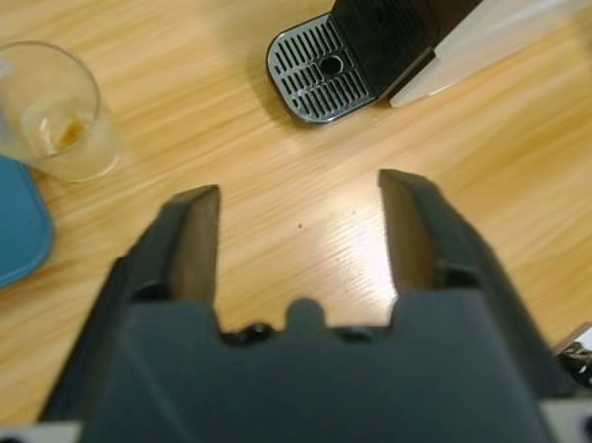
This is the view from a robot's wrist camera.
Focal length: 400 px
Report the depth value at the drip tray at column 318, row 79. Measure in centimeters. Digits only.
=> 33.1
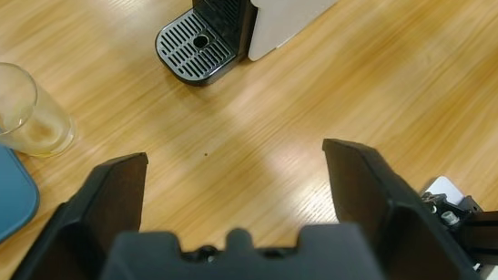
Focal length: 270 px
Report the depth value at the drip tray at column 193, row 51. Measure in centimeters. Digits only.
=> 32.9
